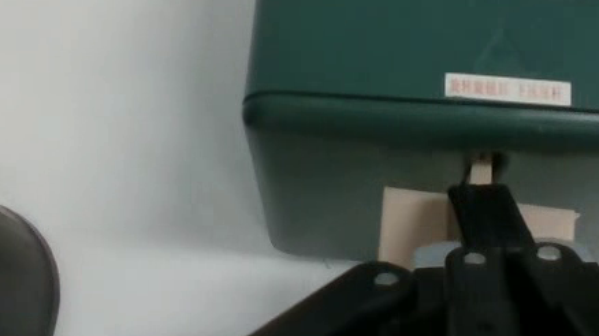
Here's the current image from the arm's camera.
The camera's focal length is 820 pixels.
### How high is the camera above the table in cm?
roughly 34.5 cm

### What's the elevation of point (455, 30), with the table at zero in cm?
roughly 16.4 cm

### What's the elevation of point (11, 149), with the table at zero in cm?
roughly 0.0 cm

